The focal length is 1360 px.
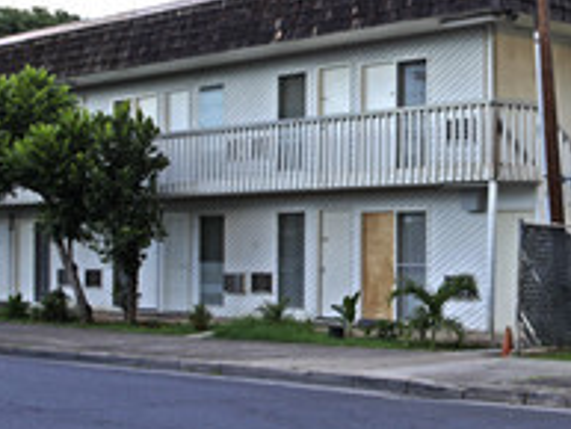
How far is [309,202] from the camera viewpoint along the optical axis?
26.1 metres

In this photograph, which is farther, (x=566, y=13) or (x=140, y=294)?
(x=140, y=294)

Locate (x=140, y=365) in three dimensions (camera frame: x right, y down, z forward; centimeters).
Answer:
(-199, 211, 1977)

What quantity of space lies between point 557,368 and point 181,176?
1308 centimetres

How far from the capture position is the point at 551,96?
19027mm

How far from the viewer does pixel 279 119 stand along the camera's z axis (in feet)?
87.4

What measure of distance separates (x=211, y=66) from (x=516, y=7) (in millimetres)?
8985

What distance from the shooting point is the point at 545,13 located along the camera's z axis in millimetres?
18817

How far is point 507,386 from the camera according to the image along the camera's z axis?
1480 centimetres

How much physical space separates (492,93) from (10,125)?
34.7ft

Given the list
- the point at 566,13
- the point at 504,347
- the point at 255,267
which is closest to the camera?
the point at 504,347

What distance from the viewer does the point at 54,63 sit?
31.7 m

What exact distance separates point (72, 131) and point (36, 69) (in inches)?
139

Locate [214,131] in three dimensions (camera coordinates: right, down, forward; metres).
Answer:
(-1.38, -1.65, 27.46)

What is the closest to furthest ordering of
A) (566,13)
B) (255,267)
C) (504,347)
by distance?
1. (504,347)
2. (566,13)
3. (255,267)

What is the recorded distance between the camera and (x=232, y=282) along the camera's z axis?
28.2 m

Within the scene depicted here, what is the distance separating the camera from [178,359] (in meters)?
19.3

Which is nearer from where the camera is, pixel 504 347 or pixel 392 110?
pixel 504 347

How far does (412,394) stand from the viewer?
15.4 m

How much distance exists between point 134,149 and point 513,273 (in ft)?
27.0

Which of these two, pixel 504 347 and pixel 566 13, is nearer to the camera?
pixel 504 347

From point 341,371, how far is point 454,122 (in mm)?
6490

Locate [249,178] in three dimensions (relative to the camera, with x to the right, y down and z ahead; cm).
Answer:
(-65, -68, 2638)
